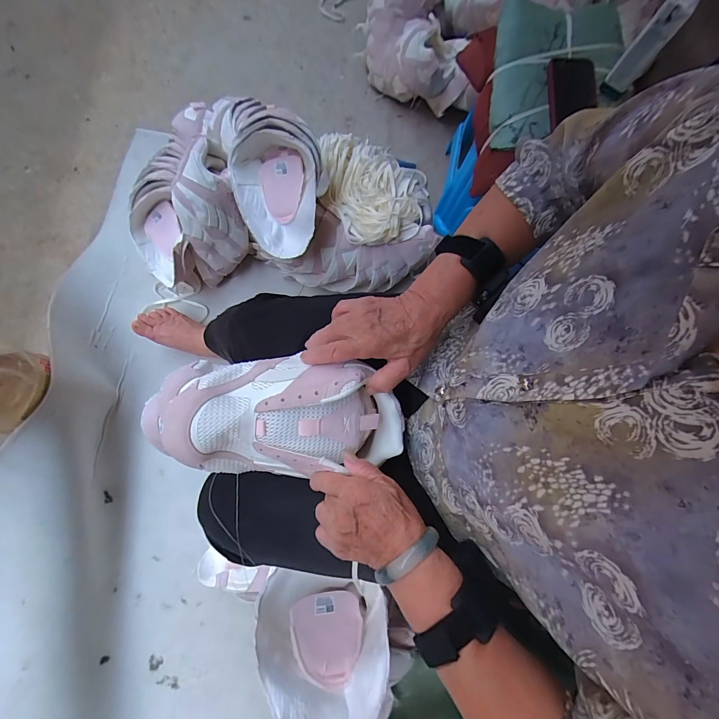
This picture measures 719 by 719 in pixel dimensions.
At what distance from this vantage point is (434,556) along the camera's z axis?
0.299m

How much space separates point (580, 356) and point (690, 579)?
0.405 ft

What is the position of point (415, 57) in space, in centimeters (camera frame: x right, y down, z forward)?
(13.7, -73.7, 86.7)

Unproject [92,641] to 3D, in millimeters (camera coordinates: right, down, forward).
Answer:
(-472, 499, 628)

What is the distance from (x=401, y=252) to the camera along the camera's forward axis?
0.741 meters

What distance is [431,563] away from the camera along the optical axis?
0.969ft

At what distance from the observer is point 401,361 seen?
34.4 centimetres

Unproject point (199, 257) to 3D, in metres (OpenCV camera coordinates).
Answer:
(-0.344, -0.219, 0.764)

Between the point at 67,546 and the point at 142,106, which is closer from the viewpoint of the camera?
the point at 67,546

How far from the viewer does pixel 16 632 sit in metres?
0.566

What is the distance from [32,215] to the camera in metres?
0.913

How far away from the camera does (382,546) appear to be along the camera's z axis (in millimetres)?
307

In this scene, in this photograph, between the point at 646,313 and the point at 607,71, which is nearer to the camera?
the point at 646,313

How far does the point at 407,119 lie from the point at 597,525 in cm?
116.2

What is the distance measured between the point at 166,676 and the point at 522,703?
74.0 cm

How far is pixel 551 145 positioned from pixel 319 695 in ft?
1.865

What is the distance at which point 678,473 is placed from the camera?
0.165 m

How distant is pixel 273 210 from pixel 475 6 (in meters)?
0.880

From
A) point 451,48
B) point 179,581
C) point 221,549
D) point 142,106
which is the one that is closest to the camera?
point 221,549

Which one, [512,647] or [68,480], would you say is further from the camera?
[68,480]

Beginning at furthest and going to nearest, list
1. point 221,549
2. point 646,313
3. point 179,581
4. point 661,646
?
point 179,581 > point 221,549 > point 646,313 > point 661,646

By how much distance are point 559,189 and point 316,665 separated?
0.533 metres

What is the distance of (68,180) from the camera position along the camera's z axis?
931 mm
